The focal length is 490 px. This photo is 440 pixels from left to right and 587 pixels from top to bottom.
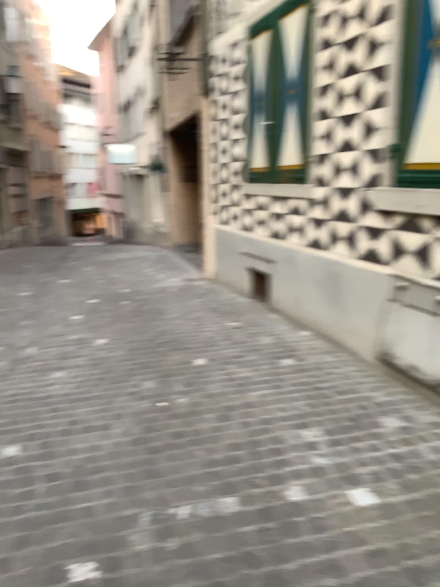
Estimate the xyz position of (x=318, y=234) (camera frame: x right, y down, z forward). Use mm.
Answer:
(850, -504, 4309)

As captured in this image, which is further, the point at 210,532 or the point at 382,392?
the point at 382,392

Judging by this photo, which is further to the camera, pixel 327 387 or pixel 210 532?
pixel 327 387

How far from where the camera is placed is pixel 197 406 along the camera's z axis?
10.1 ft

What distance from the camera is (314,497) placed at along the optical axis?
2.17 m

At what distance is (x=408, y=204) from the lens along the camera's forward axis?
3121 millimetres

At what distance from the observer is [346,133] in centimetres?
377

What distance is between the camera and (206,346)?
4176 millimetres

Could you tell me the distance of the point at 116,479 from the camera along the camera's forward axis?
2.34 m

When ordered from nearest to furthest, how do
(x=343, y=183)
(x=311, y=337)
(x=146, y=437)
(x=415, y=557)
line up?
(x=415, y=557), (x=146, y=437), (x=343, y=183), (x=311, y=337)

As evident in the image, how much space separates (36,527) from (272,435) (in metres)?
1.24

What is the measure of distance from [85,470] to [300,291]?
2.87m

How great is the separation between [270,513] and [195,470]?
1.53ft

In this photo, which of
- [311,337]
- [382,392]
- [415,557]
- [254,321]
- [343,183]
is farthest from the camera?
[254,321]

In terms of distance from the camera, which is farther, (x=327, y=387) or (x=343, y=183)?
(x=343, y=183)

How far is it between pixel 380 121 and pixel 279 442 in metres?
2.23

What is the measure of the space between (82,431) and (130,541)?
968 millimetres

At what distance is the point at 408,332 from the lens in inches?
127

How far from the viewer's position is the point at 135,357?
394cm

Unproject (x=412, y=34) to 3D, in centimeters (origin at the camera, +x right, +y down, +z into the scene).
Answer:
(116, -155, 298)

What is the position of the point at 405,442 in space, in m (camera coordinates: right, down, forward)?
(0.97, 0.79, 2.59)

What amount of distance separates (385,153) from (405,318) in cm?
112

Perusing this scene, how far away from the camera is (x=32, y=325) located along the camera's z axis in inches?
192
